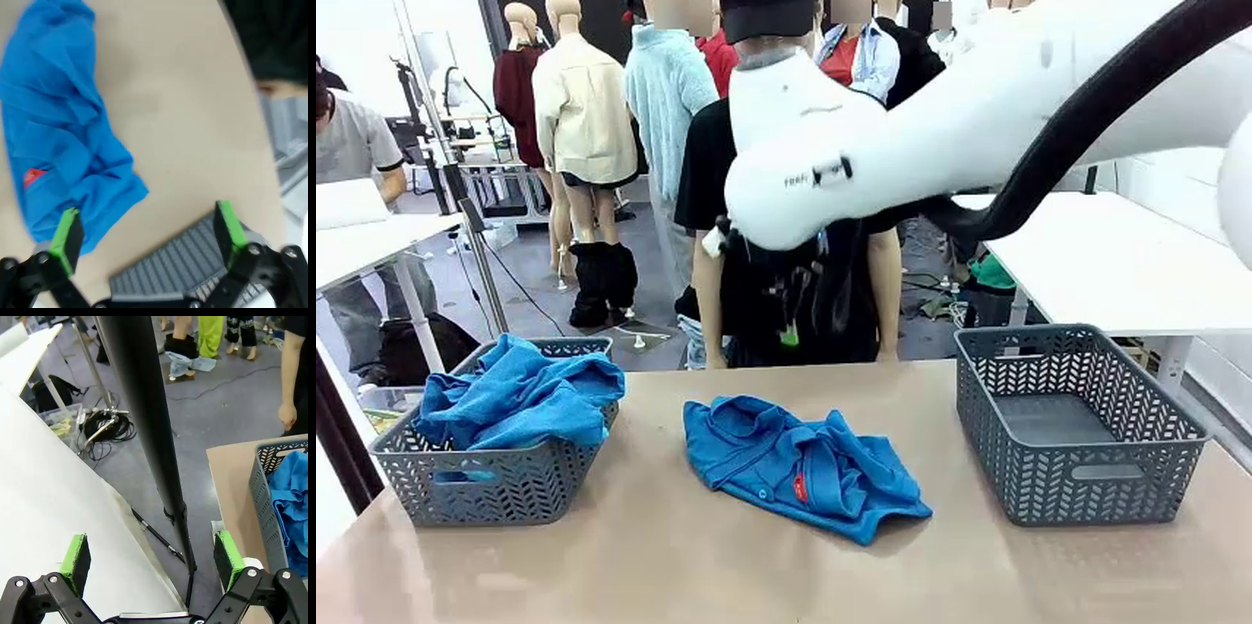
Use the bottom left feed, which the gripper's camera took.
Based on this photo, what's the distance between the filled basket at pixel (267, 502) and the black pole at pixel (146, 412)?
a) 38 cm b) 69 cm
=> a) 38 cm
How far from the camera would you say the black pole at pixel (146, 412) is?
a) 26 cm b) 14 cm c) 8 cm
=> b) 14 cm
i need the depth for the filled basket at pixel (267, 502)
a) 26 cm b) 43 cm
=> b) 43 cm
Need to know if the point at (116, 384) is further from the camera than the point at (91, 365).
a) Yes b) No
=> a) Yes
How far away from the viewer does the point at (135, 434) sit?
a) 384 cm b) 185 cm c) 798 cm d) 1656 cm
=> b) 185 cm
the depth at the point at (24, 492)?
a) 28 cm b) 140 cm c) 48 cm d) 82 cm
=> c) 48 cm
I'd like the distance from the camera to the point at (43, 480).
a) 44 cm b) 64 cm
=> b) 64 cm
